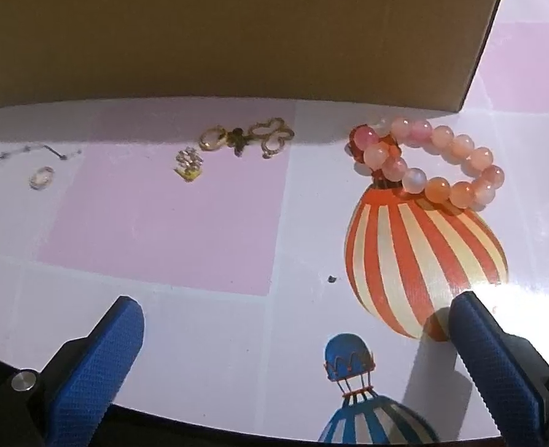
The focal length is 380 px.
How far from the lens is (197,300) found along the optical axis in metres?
0.121

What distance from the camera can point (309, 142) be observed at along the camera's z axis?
0.152 metres

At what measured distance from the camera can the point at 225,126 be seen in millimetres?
160

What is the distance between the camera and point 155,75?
16.1 cm

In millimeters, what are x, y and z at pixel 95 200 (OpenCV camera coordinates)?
(-75, -9, 145)

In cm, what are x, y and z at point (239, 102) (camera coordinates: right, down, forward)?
(-1.6, -5.5, 16.7)

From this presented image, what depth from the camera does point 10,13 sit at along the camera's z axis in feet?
0.415

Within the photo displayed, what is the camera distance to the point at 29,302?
0.403 feet

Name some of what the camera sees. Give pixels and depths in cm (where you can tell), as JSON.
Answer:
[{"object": "pink bead bracelet", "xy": [430, 165]}, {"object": "thin silver chain", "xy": [40, 149]}, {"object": "small gold charm", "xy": [189, 165], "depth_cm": 15.0}]

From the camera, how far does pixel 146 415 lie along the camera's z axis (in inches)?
4.03

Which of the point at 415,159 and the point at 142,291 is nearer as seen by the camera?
the point at 142,291

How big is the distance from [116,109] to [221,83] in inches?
2.26

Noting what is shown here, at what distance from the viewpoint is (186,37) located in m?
0.140

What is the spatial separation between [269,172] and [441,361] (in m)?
0.092

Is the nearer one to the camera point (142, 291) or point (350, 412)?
point (350, 412)

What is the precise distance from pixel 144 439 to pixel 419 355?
8.9cm

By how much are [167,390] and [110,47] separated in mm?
143

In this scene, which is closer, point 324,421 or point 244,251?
point 324,421
